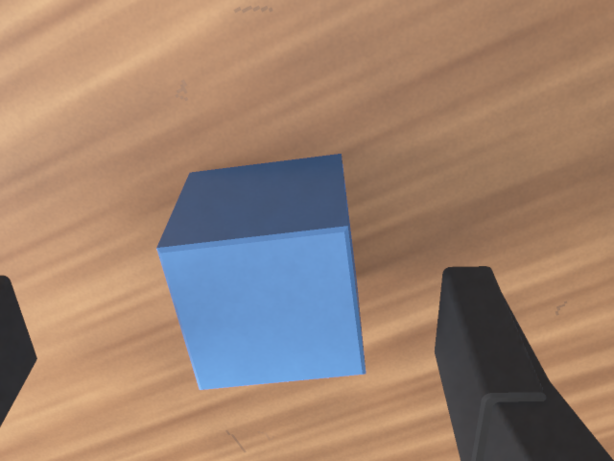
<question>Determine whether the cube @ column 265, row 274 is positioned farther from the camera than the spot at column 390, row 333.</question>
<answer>No.</answer>
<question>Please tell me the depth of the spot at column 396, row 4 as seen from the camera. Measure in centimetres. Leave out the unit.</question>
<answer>11.6</answer>
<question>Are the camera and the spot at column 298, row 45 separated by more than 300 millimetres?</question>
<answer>No.</answer>
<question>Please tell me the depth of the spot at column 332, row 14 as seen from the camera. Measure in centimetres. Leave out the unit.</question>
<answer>11.7</answer>
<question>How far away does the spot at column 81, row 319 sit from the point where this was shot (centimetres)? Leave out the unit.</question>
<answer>15.4</answer>
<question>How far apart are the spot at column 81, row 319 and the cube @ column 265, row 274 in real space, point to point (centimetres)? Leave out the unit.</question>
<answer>7.0</answer>
